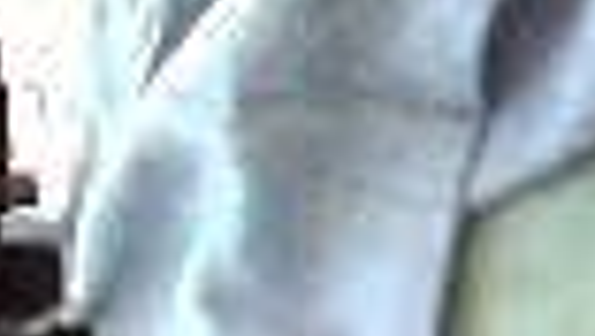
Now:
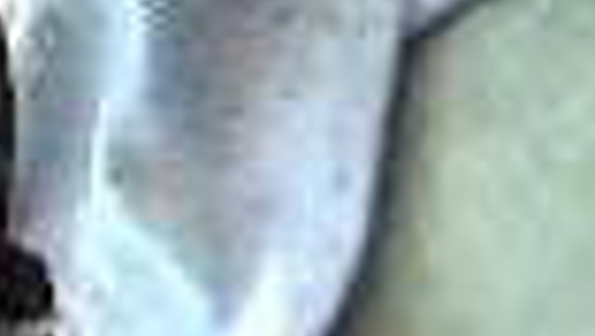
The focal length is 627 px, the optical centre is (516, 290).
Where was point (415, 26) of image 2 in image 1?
[470, 211]
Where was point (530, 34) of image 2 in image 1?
[562, 226]
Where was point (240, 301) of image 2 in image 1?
out of view
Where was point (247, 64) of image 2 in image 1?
[326, 224]
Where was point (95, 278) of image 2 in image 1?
out of view
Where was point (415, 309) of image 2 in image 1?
out of view
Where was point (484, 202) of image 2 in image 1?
out of view
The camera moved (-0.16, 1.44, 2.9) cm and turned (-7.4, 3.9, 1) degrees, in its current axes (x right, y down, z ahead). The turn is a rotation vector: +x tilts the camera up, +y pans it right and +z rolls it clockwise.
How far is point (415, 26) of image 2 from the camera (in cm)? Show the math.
Same point in image 1: (470, 211)
Lens distortion: too large to triangulate
Depth ≈ 12.1 cm
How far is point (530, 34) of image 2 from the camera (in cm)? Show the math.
Same point in image 1: (562, 226)
Lens distortion: too large to triangulate
Depth ≈ 11.1 cm
